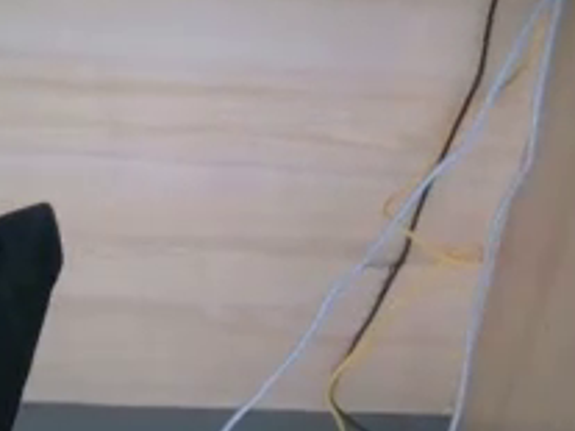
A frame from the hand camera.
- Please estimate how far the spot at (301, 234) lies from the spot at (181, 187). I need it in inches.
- 5.4 inches
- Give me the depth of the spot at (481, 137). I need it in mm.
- 881 millimeters
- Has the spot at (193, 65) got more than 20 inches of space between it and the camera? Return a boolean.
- True
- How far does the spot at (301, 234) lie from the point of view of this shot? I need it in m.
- 0.994 meters
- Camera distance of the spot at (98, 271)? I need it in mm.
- 1050 millimeters
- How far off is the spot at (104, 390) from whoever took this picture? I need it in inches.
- 47.4 inches
